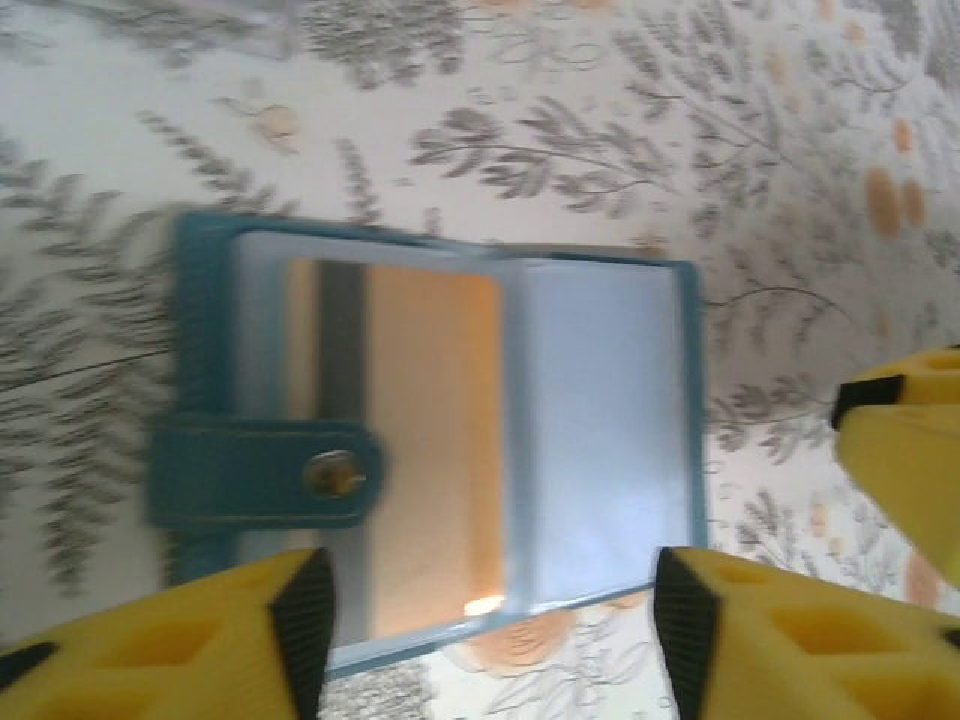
The distance from the camera to the card holder seen at (468, 419) is 14.7 centimetres.
In the left-right direction, the card holder seen at (468, 419) is displaced from the claw by 0.6 centimetres left.
